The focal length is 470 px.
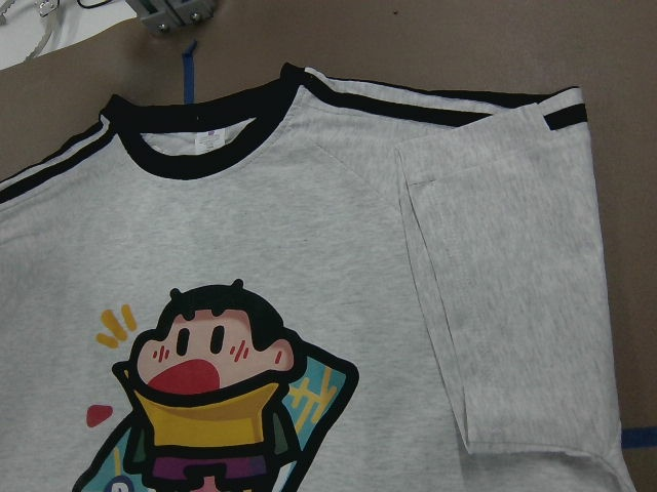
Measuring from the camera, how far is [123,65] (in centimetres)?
44.8

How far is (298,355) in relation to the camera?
1.054 feet

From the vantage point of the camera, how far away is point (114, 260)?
1.271 feet

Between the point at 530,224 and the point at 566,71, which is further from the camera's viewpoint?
the point at 566,71

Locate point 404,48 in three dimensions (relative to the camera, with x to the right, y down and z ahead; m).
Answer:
(0.058, -0.152, 0.368)

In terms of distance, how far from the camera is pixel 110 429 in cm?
34.6

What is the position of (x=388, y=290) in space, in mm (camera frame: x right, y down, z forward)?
(39, 31, 316)

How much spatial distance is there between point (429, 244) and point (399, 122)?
0.097m

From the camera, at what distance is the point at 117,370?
1.173 feet

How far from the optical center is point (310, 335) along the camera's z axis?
12.69 inches

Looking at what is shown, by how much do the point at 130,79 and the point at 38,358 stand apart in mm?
258

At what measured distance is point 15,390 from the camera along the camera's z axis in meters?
0.380

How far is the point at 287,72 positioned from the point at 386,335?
0.223 metres

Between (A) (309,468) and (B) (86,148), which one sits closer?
(A) (309,468)

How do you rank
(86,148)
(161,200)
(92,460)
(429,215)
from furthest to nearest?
(86,148)
(161,200)
(92,460)
(429,215)

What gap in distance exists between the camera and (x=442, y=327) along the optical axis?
299 mm

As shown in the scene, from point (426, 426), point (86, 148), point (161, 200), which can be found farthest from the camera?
point (86, 148)

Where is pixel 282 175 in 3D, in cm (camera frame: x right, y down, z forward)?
(-3.6, -5.3, 36.4)

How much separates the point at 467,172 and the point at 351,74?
4.99 inches

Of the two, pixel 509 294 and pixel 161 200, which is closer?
pixel 509 294

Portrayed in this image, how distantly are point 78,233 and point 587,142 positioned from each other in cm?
39.6

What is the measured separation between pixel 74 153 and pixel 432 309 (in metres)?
0.349

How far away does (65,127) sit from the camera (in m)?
0.449
